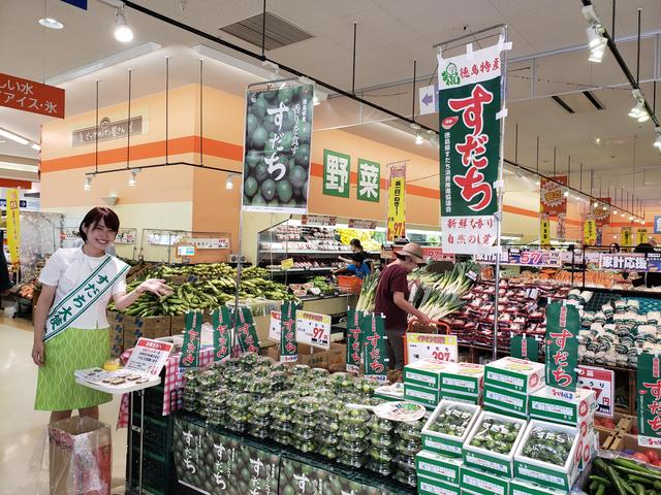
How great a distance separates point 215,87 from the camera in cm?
979

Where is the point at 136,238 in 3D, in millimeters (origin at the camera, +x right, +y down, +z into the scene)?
(-4154, -188, 10328)

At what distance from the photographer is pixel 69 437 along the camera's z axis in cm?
276

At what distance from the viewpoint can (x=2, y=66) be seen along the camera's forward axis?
880cm

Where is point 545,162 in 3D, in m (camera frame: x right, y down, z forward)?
(7.36, -2.91, 16.45)

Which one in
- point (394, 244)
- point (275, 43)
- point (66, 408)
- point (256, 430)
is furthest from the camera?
point (394, 244)

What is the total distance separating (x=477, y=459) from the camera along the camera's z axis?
191 centimetres

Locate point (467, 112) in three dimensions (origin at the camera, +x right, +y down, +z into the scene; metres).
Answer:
(0.77, -0.76, 2.71)

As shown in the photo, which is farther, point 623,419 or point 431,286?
point 431,286

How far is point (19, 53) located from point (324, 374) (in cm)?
831

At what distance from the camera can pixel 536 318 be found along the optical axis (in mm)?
4656

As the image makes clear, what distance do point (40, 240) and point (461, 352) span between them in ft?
36.4

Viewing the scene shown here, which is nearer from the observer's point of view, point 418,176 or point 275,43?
point 275,43

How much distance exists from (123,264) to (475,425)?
8.56 ft

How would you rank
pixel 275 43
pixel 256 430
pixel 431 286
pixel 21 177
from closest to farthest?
pixel 256 430
pixel 431 286
pixel 275 43
pixel 21 177

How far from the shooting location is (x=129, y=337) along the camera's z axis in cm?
616

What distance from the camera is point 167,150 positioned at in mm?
9883

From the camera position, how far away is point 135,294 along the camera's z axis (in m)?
3.33

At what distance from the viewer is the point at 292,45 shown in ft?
25.0

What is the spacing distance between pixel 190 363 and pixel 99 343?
2.33ft

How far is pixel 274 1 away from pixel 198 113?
155 inches

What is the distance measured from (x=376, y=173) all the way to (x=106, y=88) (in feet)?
23.0
